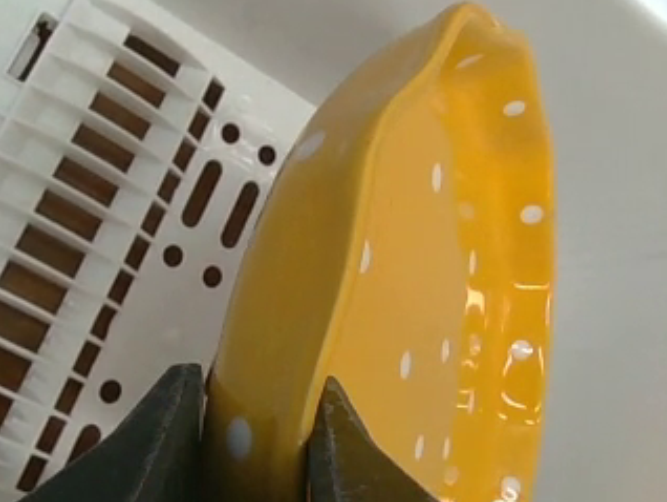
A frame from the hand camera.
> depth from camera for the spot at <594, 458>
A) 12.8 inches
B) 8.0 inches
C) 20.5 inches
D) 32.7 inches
A
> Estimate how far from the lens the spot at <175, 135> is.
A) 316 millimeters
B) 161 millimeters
A
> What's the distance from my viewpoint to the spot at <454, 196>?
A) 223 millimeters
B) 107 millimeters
A
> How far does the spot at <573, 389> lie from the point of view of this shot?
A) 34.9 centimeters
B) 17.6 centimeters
A
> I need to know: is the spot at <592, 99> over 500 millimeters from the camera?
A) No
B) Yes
A
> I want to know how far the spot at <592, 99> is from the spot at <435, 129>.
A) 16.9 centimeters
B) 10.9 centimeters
B
